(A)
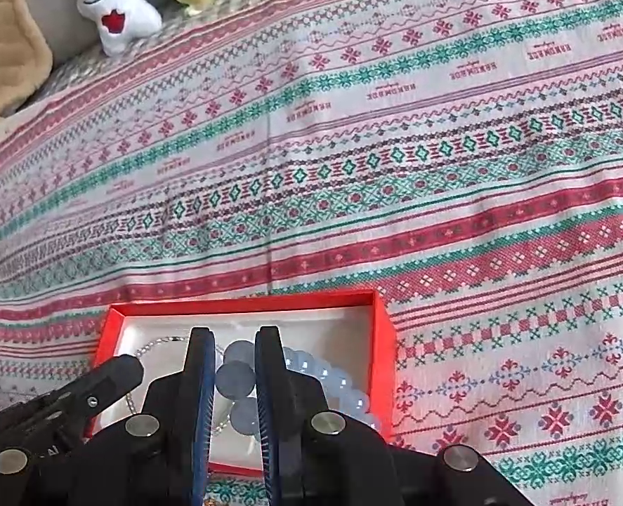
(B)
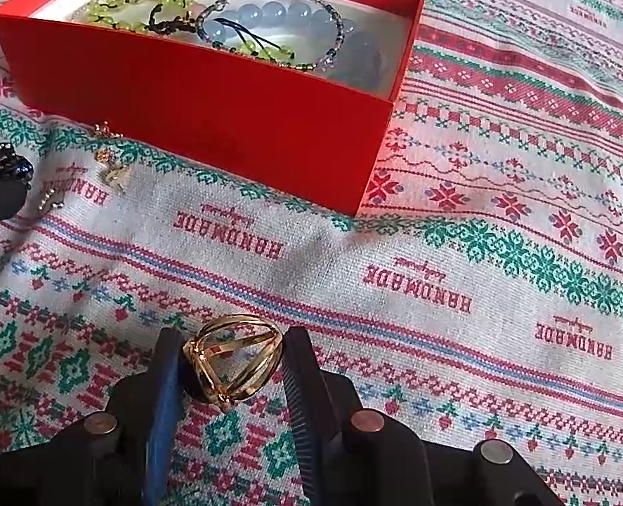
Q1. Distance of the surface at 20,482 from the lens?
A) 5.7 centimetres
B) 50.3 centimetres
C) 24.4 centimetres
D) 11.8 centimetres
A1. A)

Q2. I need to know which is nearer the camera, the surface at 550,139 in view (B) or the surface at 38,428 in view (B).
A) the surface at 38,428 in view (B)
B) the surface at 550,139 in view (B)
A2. A)

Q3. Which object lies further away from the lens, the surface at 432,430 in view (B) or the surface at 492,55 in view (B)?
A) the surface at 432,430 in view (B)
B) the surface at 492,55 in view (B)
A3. B)

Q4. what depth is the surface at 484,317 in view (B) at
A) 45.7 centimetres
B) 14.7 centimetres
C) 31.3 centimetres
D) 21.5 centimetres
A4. B)

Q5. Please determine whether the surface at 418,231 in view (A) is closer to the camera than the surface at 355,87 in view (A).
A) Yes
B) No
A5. A)

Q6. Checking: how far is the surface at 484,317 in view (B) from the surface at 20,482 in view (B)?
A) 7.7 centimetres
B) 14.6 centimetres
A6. B)

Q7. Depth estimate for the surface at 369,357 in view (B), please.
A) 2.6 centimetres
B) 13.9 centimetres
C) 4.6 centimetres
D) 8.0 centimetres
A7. B)

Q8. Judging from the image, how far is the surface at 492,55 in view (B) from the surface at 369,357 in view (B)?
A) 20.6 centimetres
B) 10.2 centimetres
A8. A)

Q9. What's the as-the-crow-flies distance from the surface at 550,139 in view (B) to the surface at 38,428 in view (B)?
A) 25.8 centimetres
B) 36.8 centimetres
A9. A)

